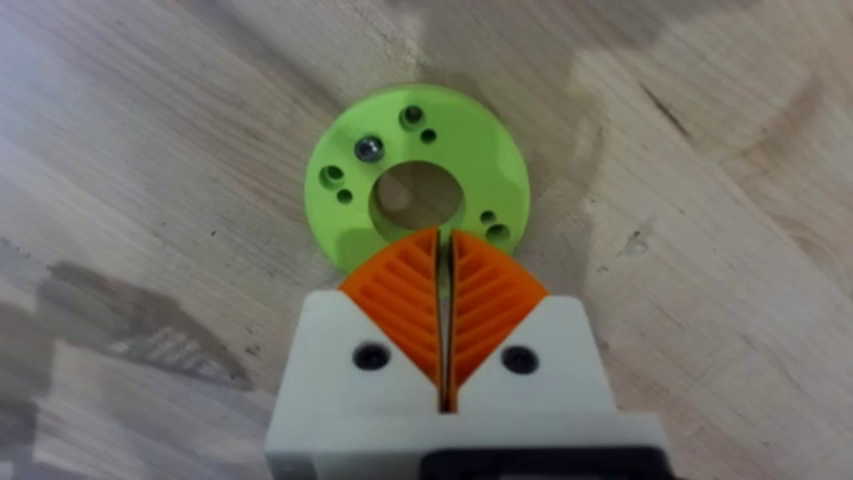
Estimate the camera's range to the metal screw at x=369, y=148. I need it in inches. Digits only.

6.2

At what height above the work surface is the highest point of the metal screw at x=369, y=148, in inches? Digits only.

1.7

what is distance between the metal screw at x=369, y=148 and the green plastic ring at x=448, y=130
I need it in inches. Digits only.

1.0

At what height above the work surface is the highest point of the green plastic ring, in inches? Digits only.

1.7

